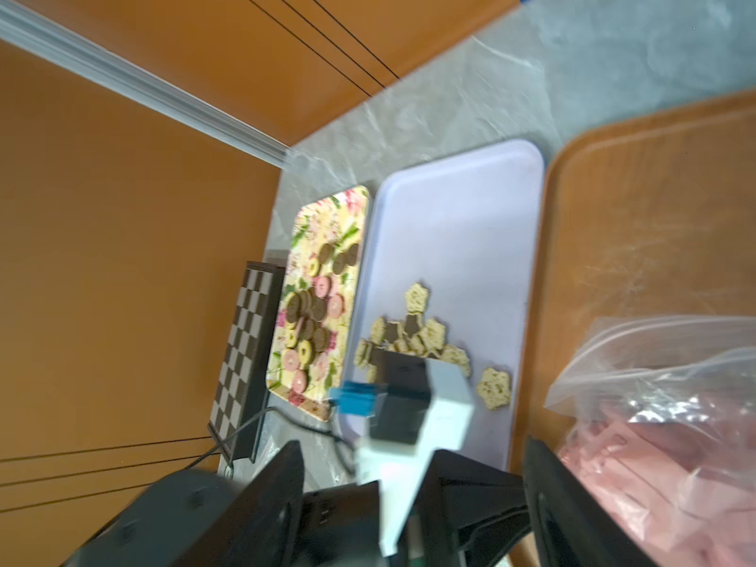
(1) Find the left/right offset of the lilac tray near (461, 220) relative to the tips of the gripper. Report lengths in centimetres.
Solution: Taken left-right from the claw, the lilac tray near (461, 220) is located 4.6 cm right.
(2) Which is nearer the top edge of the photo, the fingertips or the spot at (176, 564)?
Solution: The fingertips are nearer the top of the photo than the spot at (176, 564).
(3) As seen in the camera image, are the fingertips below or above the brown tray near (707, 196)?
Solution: The fingertips appear below the brown tray near (707, 196) in the camera image.
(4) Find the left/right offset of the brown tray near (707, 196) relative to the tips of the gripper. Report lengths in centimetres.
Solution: Taken left-right from the claw, the brown tray near (707, 196) is located 17.7 cm right.
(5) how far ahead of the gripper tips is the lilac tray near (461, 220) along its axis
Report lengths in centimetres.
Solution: Along where the gripper points, the separation between its tips and the lilac tray near (461, 220) is 25.2 cm.
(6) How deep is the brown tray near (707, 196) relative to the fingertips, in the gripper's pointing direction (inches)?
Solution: The along-axis distance from the fingertips to the brown tray near (707, 196) works out to 5.2 in.
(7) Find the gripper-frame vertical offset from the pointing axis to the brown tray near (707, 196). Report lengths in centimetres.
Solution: For the arm to point straight at the brown tray near (707, 196), its up/down shift in the tool frame is 4.2 cm up.
